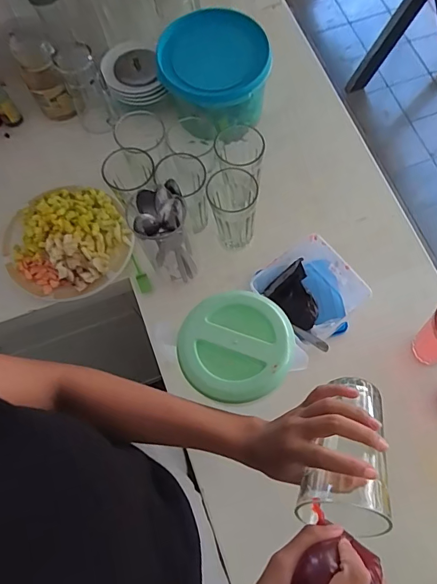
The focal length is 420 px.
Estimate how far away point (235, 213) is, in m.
0.647
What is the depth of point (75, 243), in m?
0.669
